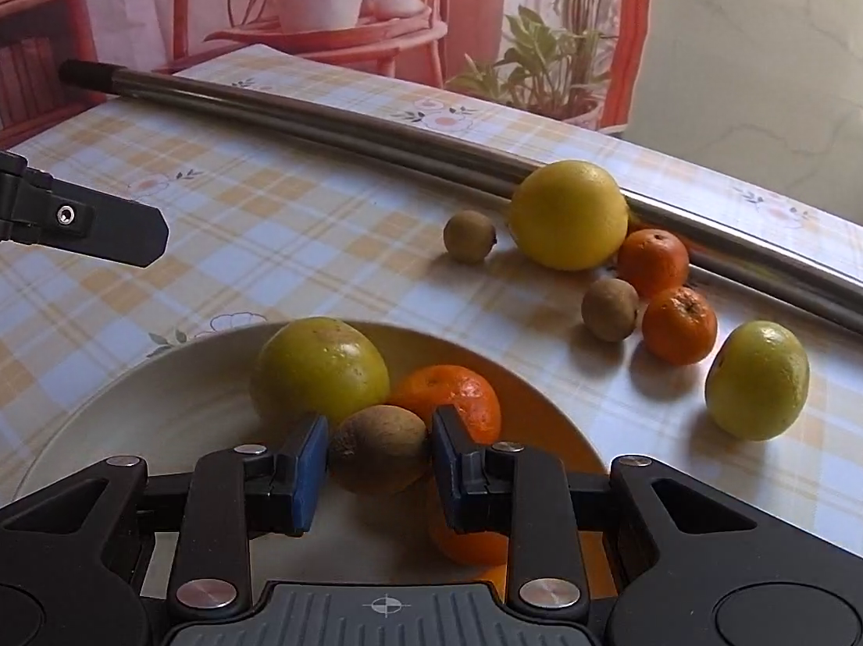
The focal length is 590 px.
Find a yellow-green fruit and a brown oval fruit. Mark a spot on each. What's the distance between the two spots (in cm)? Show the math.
Yellow-green fruit: at (568, 211), depth ≈ 26.9 cm
Brown oval fruit: at (377, 454), depth ≈ 12.8 cm
Gap across the image ≈ 11.8 cm
Depth gap = 26.9 - 12.8 = 14.1 cm
Distance = sqrt(gap across the image^2 + depth gap^2) = sqrt(11.8^2 + 14.1^2) = 18.4 cm
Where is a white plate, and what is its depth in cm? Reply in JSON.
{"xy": [182, 404], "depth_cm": 21.4}
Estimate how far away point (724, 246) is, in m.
0.277
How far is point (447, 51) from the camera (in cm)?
90.0
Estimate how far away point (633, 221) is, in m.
0.300
